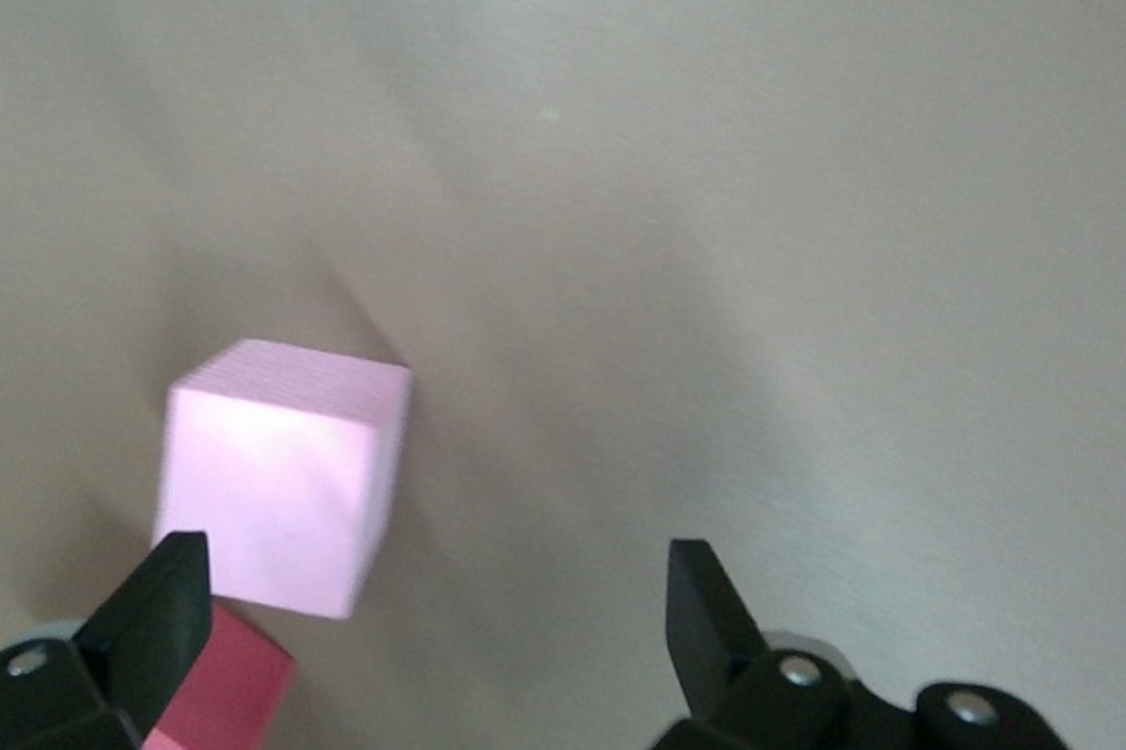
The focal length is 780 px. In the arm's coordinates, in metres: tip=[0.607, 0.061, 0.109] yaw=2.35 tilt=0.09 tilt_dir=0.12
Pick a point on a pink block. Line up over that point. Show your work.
Pink block: pixel (284, 435)
Where the gripper would land: (477, 407)
Gap right in the picture: about -0.050 m
Gap up in the picture: about 0.012 m, after correcting for the viewing angle (in raw pixels, the point is below the landing spot)
Picture right, in the arm's axes = (cos(yaw), sin(yaw)) = (cos(2.35), sin(2.35)) = (-0.703, 0.711)
Picture up, in the arm's axes = (-sin(yaw), cos(yaw)) = (-0.711, -0.703)
Move = gap right * picture right + gap up * picture up = -0.050 * (-0.703, 0.711) + 0.012 * (-0.711, -0.703) = (0.027, -0.044) m
Goal = tip + move = (0.607, 0.061) + (0.027, -0.044) = (0.634, 0.017) m
Length of the move = sqrt(0.027^2 + (-0.044)^2) = 0.052 m
Already lined up (within 0.02 m)? 0.052 >= 0.02, so no
